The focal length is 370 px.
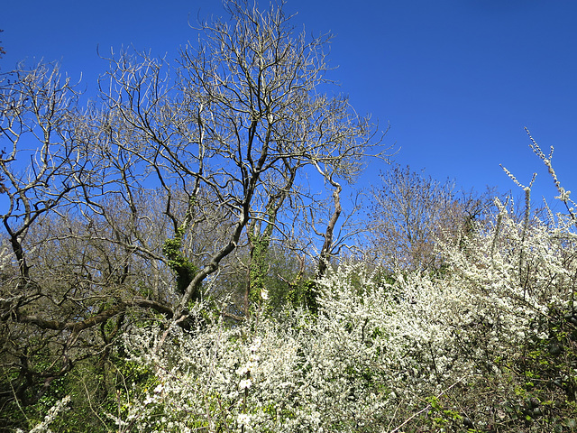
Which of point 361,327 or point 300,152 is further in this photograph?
point 300,152

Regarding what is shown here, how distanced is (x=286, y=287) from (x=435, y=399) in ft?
39.1

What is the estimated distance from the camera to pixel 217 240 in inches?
331

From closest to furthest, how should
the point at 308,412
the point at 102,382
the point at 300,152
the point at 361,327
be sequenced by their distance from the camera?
the point at 308,412, the point at 361,327, the point at 102,382, the point at 300,152

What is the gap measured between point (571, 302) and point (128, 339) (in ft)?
16.3

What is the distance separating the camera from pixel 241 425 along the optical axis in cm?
278

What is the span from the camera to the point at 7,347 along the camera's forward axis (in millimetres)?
4461

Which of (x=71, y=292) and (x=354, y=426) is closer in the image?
(x=354, y=426)

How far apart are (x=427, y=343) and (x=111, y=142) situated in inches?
288

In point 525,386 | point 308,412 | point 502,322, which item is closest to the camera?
point 525,386

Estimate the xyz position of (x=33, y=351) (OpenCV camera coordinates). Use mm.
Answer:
(-3325, 1759, 4859)

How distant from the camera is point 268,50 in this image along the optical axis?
6965 millimetres

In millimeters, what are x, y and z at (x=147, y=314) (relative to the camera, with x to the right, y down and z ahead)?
(-2720, 1886, 7176)

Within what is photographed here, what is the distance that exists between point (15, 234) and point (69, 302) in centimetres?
198

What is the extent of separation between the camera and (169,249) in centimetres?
778

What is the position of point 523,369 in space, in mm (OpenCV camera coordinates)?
(1724, 1122, 2732)

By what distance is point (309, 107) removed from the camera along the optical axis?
29.2ft

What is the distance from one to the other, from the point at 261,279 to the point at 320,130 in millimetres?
4073

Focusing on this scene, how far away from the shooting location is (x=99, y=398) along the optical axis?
6.27m

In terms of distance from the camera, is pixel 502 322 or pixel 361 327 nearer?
pixel 502 322

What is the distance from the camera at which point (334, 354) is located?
4578 millimetres

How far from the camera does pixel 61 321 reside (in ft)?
17.9

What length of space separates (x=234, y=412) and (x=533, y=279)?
8.88 feet
